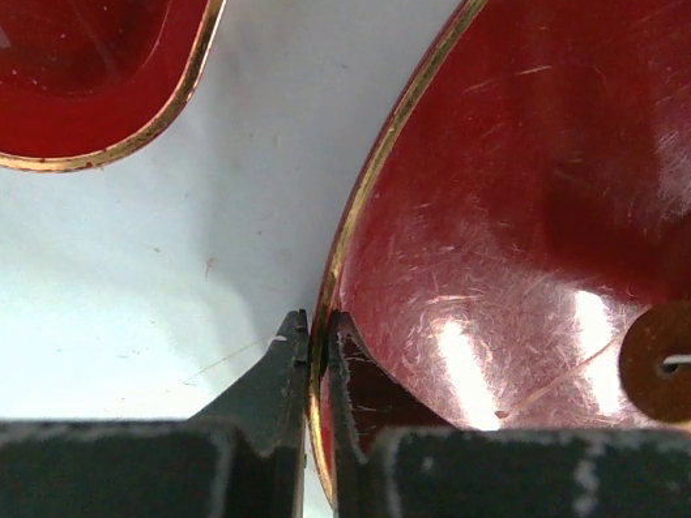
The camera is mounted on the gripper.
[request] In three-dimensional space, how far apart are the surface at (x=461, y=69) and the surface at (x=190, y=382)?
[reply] 11.0 cm
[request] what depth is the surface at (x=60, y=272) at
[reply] 13.4 cm
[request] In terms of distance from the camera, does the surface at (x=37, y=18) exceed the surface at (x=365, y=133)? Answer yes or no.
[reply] no
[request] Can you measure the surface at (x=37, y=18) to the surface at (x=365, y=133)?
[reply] 7.0 cm
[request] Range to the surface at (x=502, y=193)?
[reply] 14.1 cm
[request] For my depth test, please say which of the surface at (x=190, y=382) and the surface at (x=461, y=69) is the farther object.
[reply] the surface at (x=190, y=382)
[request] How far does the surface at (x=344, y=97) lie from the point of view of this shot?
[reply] 12.3 cm
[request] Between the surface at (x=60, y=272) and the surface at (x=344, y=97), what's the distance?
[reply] 8.0 cm
